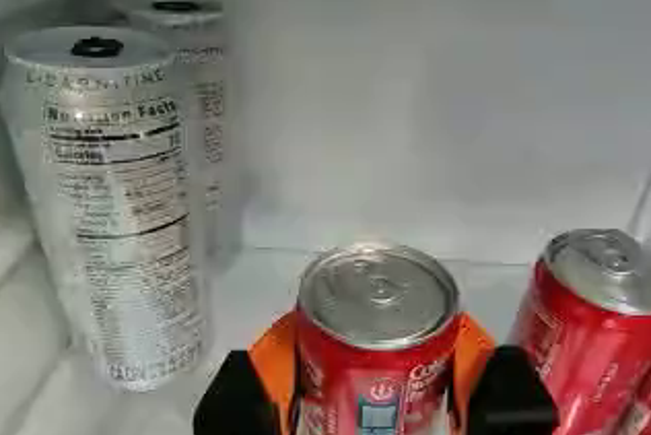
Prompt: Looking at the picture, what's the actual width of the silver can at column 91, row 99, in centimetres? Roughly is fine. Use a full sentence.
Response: The physical width of the silver can at column 91, row 99 comes out to 6 cm.

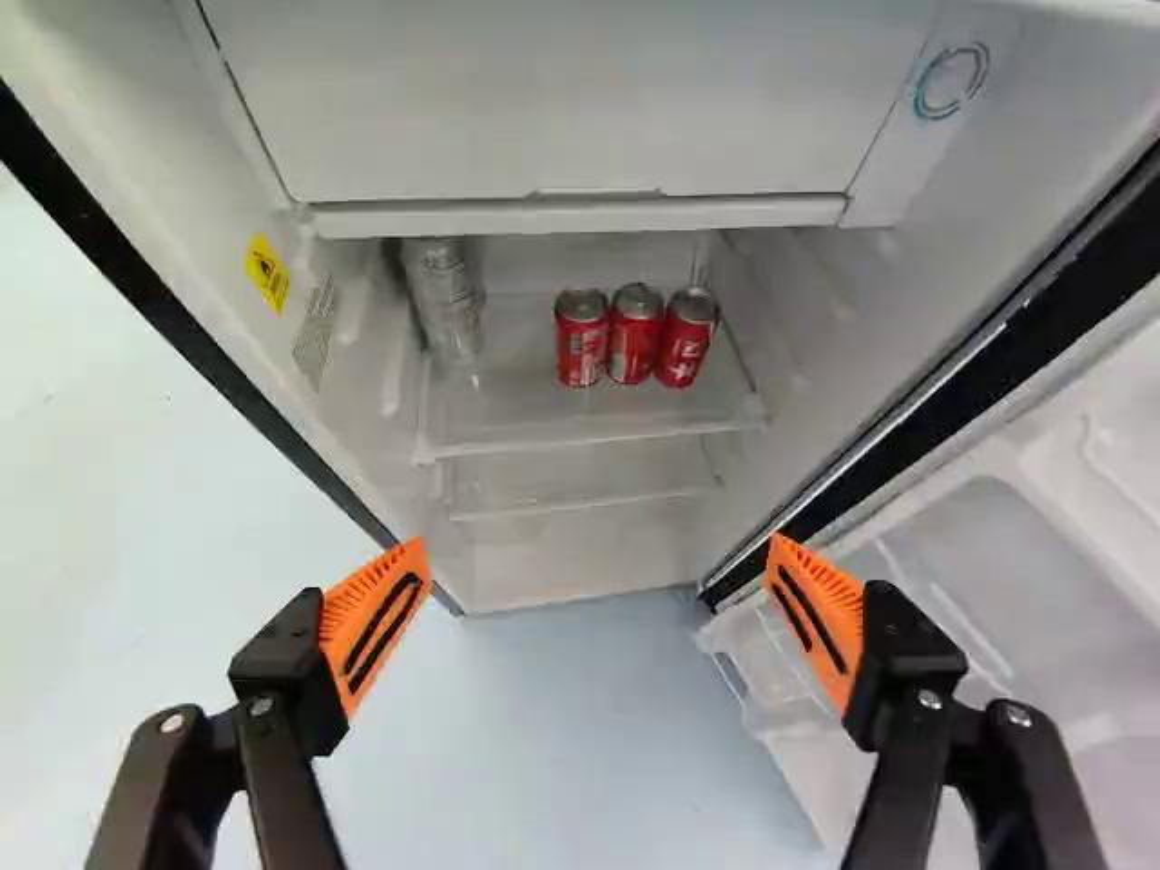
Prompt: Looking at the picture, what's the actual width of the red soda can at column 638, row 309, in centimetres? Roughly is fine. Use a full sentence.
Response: The physical width of the red soda can at column 638, row 309 comes out to 5 cm.

